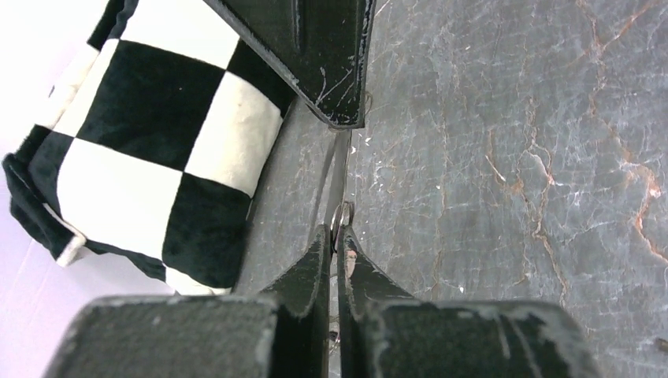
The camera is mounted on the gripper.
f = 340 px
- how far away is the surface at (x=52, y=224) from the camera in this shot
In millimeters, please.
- 468 millimeters
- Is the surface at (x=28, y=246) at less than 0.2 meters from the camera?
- no
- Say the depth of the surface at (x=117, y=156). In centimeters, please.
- 44.1 centimeters
